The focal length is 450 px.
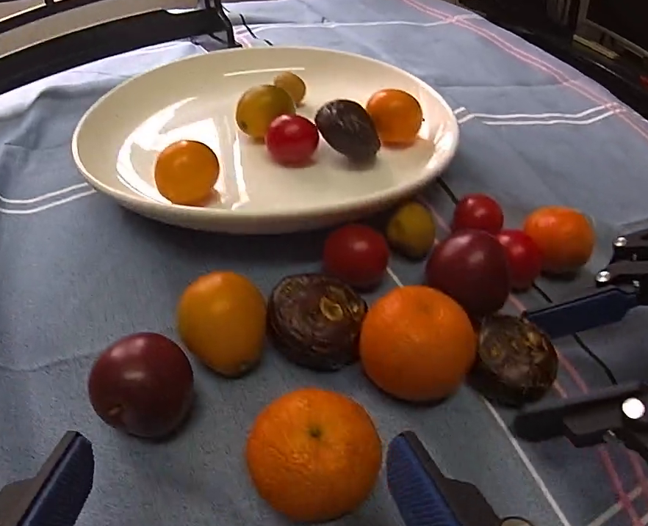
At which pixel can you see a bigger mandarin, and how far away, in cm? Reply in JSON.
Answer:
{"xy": [416, 342], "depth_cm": 15.4}

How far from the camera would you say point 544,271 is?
23.3 centimetres

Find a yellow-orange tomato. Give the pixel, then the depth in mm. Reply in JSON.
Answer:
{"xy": [222, 322], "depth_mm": 163}

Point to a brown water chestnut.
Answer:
(317, 320)

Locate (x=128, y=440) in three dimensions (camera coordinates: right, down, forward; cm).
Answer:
(-7.3, 6.7, 14.9)

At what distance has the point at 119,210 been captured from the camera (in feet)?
0.823

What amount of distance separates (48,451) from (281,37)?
0.518 meters

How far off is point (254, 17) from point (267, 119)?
0.393 meters

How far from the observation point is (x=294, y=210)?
0.199 m

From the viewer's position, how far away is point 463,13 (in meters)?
0.640

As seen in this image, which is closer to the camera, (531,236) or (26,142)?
(531,236)

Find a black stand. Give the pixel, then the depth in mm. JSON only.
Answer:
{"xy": [55, 38], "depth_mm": 372}

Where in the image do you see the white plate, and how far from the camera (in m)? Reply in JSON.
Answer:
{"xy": [128, 133], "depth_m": 0.297}

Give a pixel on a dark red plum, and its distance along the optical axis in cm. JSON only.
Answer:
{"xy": [141, 384], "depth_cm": 13.7}

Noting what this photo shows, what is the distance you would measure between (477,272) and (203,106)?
0.258 meters

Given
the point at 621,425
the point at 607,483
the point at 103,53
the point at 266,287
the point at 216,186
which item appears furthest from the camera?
the point at 103,53

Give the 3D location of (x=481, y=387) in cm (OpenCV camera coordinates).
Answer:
(6.6, 4.8, 17.2)

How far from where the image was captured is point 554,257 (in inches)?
8.65

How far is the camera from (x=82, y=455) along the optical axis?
0.308 ft

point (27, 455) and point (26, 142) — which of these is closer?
point (27, 455)

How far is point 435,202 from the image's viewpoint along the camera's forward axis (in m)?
0.270

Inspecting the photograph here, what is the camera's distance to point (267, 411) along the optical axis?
136mm

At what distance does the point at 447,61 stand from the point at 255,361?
452 millimetres
